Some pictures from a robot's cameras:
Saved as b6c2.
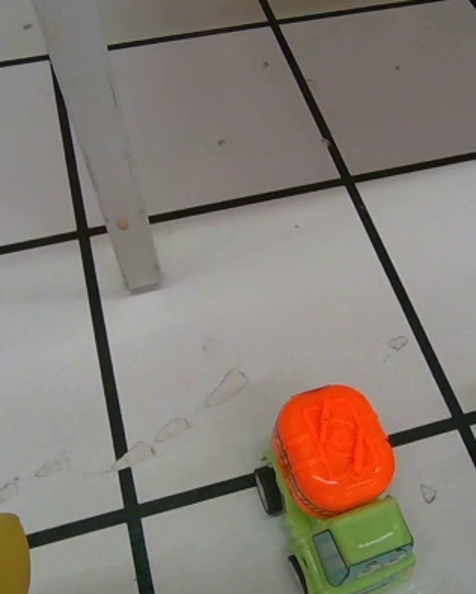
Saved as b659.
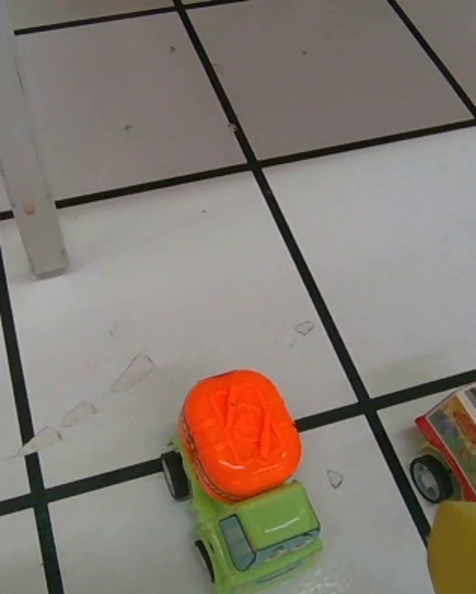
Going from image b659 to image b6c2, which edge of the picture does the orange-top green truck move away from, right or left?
left

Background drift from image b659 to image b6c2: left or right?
right

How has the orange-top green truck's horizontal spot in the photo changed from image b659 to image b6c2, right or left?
right

